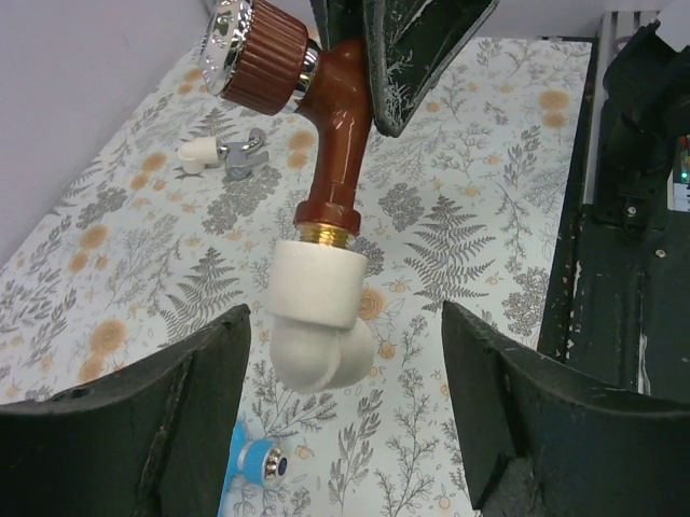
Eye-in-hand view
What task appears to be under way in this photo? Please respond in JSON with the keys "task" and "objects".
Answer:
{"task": "joining or separating a faucet and a pipe fitting", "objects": ["brown faucet", "white pipe fitting"]}
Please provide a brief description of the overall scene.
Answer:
Dark gripper fingers surround a brown faucet and a white fitting, which meet at a brass-coloured threaded section. Below them is a pale surface printed with ferns, leaves and yellow-orange flowers, on which a white and silver piece and a partly hidden blue piece are lying. Dark mechanical equipment is visible along the right side.
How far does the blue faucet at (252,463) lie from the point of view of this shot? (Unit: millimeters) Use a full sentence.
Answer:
The blue faucet at (252,463) is at a depth of 364 mm.
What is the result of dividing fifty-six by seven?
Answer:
Eight.
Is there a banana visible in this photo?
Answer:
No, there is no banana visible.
